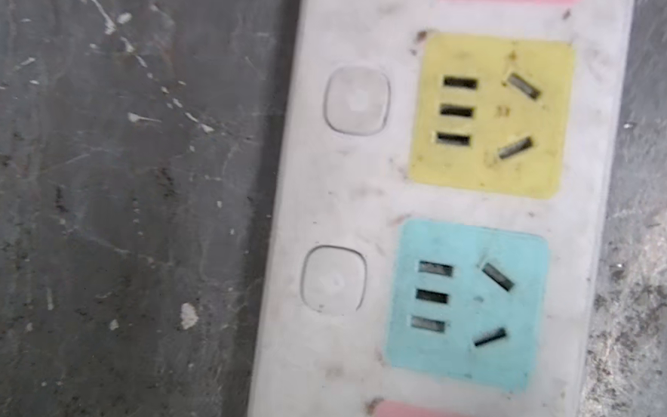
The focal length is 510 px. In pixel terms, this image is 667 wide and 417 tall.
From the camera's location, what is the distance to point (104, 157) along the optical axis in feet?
0.56

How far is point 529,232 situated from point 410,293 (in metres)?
0.03

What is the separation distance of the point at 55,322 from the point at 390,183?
12.8 centimetres

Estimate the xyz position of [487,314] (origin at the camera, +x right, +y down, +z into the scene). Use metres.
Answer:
(0.036, 0.023, 0.120)

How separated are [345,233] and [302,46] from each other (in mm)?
46

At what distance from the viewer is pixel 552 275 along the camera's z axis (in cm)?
11.8

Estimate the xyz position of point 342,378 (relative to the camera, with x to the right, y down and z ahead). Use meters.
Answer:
(0.002, 0.039, 0.125)

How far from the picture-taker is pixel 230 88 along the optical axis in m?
0.16

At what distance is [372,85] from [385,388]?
0.226 feet

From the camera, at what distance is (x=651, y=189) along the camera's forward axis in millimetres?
143

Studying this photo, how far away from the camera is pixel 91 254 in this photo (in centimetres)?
17.0

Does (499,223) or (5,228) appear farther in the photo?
(5,228)

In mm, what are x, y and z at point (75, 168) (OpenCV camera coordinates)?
(-90, -13, 172)

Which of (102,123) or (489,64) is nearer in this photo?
(489,64)

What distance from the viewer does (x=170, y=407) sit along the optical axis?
0.16m

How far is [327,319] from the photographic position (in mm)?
126

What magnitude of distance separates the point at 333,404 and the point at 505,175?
0.07 metres

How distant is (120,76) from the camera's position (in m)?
0.17

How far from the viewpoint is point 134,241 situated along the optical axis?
16.8 cm

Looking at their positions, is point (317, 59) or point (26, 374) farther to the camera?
point (26, 374)
